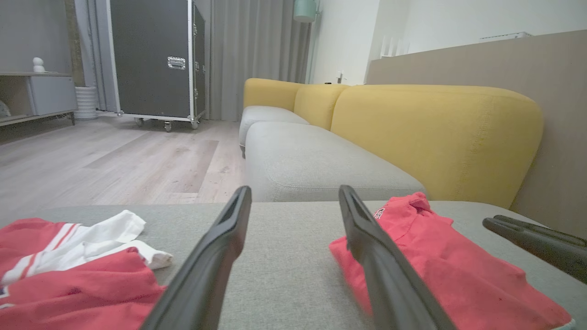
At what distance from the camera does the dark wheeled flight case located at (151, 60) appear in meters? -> 2.06
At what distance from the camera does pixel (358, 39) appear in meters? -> 1.92
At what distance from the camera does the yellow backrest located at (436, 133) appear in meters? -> 0.78
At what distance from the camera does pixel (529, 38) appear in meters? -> 0.75
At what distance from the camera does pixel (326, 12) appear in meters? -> 2.71
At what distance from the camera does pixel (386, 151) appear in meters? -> 1.03
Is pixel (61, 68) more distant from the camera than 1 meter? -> yep
